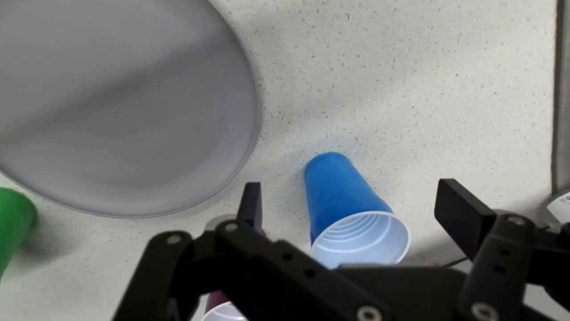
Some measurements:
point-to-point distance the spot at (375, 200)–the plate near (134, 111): 9.3 in
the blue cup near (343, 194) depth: 11.3 in
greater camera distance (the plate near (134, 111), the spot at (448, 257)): the spot at (448, 257)
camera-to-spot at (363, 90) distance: 12.8 in
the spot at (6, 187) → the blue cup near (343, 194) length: 13.6 in
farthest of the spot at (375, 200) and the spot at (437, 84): the spot at (437, 84)
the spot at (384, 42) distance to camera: 11.9 in
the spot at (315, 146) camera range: 14.0 in
